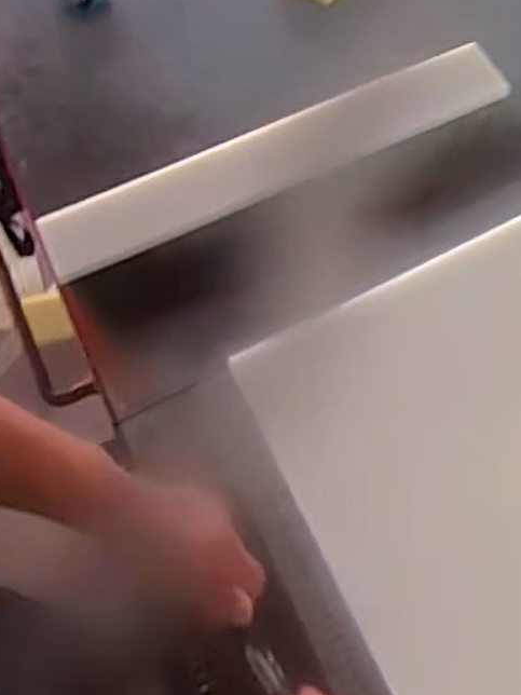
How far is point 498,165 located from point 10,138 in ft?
1.877

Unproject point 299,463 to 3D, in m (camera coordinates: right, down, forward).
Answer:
(0.046, 0.129, 0.952)

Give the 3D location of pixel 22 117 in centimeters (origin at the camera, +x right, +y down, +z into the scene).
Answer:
(-28.1, -27.2, 94.6)

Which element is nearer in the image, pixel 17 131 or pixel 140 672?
pixel 140 672

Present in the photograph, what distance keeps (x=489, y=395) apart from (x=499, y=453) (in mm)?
65

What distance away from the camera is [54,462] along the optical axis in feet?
1.812

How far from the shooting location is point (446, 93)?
0.911m

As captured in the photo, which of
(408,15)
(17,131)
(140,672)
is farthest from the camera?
(408,15)

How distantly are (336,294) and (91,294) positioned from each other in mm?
259

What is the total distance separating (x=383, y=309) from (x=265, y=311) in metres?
0.138

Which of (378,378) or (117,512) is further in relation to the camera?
(378,378)

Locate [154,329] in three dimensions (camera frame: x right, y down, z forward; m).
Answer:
(-0.109, -0.021, 0.856)

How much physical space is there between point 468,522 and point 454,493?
34mm

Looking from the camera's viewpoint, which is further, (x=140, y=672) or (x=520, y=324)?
(x=520, y=324)

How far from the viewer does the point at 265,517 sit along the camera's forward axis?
77.7 centimetres

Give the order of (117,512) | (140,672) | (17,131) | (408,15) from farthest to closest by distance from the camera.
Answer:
1. (408,15)
2. (17,131)
3. (140,672)
4. (117,512)

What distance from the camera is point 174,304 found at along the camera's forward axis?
2.844 feet

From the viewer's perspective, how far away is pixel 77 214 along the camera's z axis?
2.879 feet

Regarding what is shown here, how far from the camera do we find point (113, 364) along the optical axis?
0.841m

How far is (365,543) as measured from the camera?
0.951 meters

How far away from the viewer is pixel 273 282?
2.848 ft

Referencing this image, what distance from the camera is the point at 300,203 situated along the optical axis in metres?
0.893

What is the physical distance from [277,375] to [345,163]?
25.4 cm
